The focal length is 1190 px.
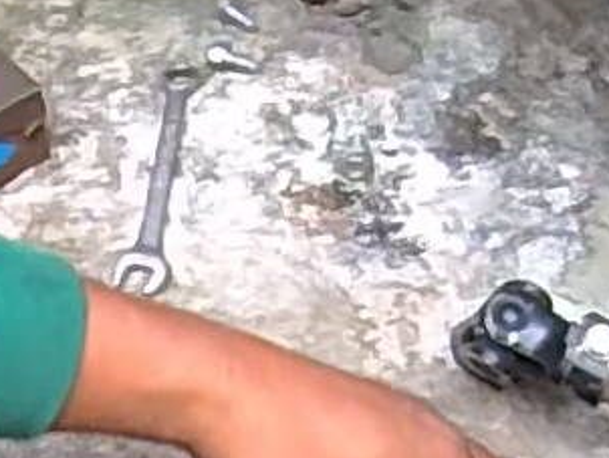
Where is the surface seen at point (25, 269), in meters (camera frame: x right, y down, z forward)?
(-0.087, 0.013, 0.373)

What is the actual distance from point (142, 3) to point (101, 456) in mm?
341

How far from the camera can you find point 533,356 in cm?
50.8

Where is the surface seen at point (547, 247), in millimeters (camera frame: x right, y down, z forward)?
(129, 9, 635)

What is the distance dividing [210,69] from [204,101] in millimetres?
27

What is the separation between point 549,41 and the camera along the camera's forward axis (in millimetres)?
748

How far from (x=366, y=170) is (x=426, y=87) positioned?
7.7cm

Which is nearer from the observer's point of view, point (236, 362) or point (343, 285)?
point (236, 362)

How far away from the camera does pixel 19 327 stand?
1.203 feet

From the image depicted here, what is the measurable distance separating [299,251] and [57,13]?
26.3cm

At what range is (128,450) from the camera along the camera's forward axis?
0.558 meters

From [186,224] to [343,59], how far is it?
0.162m

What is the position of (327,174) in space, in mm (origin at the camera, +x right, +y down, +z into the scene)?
(13, -31, 675)

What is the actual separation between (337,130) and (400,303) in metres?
0.130

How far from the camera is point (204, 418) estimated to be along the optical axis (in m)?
0.393

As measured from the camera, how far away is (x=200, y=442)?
396 millimetres

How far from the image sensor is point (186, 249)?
2.097 feet

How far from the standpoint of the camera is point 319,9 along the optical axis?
30.44 inches

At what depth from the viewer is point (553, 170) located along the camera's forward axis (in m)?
0.671
